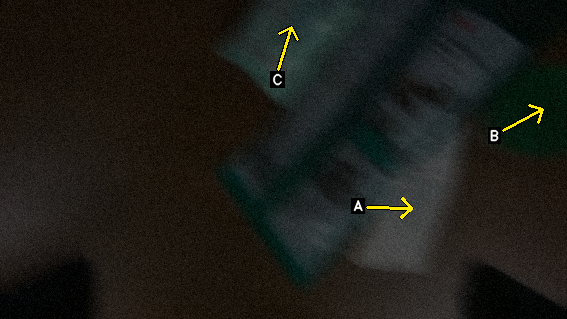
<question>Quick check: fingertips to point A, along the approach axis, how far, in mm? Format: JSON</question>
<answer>{"value_mm": 222}</answer>
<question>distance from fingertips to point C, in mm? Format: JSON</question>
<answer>{"value_mm": 291}</answer>
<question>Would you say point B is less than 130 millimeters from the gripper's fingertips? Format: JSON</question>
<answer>{"value": false}</answer>
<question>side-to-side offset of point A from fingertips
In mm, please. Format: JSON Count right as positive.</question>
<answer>{"right_mm": 125}</answer>
